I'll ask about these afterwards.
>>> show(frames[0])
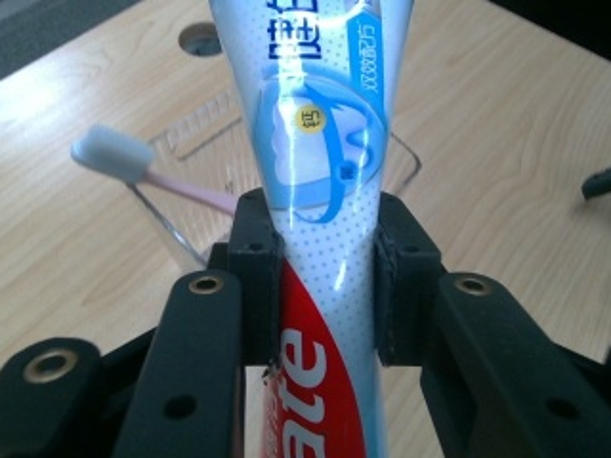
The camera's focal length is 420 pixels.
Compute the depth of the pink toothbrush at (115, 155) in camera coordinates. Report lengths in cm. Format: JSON {"estimate_cm": 15.3}
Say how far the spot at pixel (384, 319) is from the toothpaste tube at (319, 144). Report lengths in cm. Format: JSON {"estimate_cm": 3.9}
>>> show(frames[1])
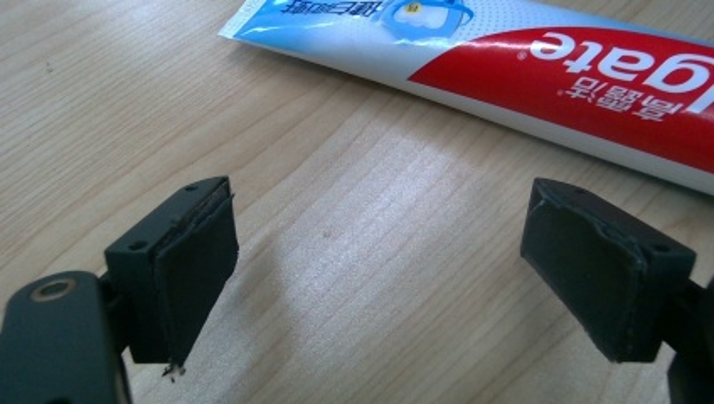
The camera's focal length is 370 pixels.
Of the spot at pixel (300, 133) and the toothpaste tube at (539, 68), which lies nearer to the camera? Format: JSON {"estimate": "toothpaste tube at (539, 68)"}
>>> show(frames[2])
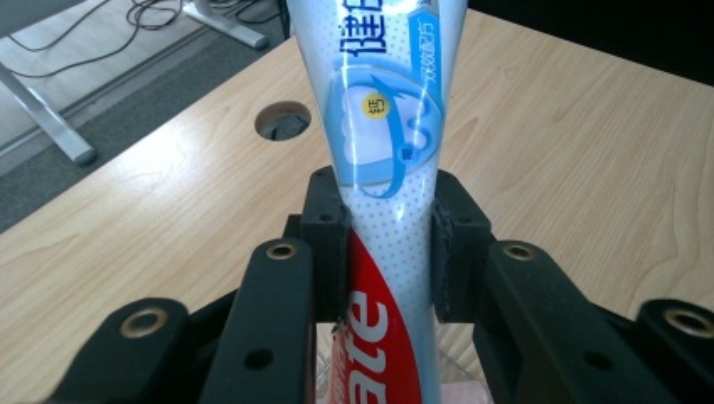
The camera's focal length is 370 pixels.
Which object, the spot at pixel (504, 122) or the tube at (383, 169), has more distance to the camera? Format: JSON {"estimate": "spot at pixel (504, 122)"}
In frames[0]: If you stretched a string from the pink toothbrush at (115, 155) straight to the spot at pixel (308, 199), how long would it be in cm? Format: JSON {"estimate_cm": 10.0}
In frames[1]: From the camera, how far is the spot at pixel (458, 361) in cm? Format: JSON {"estimate_cm": 10.2}
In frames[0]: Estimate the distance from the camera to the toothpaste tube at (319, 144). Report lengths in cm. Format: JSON {"estimate_cm": 8.7}
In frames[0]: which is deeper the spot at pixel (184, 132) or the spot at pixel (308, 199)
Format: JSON {"estimate": "spot at pixel (184, 132)"}
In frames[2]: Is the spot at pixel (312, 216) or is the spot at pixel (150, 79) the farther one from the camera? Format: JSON {"estimate": "spot at pixel (150, 79)"}
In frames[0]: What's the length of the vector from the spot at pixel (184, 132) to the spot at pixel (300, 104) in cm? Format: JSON {"estimate_cm": 11.8}
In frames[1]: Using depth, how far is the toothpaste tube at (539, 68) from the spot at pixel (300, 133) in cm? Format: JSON {"estimate_cm": 8.0}
